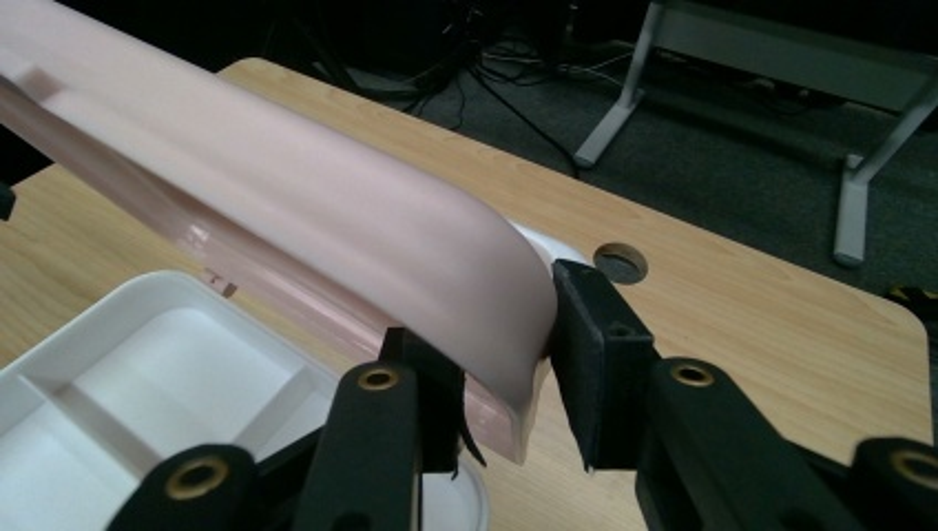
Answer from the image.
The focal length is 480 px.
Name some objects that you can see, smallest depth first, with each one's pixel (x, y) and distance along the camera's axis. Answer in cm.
white divided tray: [160, 368], 24.1 cm
white metal desk frame: [903, 82], 130.1 cm

